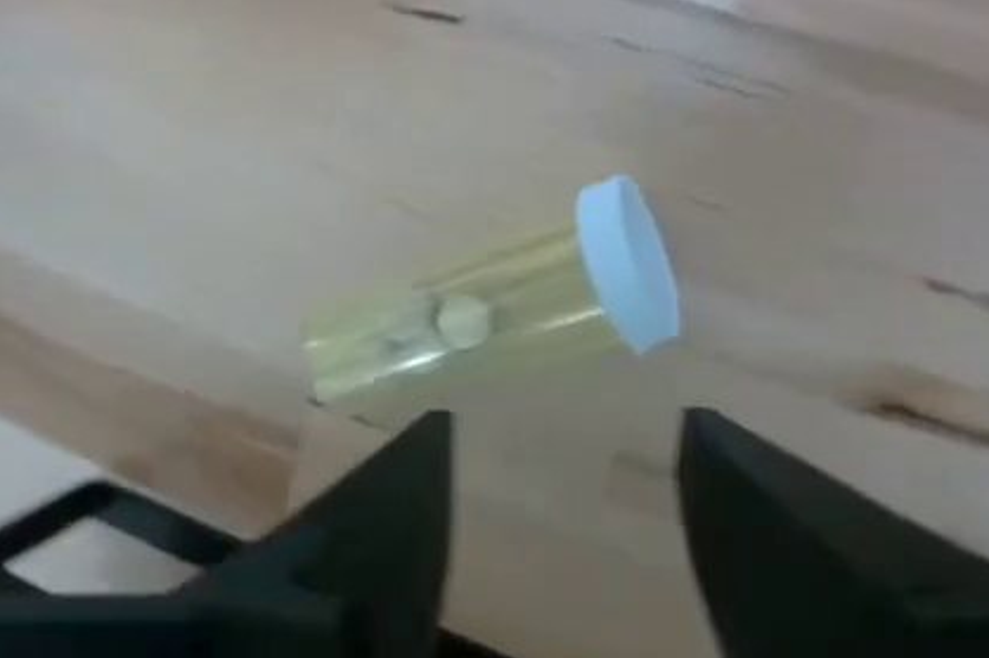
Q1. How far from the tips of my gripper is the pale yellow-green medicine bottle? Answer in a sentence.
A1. It's 3.5 cm.

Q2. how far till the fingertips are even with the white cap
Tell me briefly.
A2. The white cap: 1.5 cm.

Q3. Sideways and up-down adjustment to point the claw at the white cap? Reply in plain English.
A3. 0.9 cm right and 2.2 cm up to line up with the white cap.

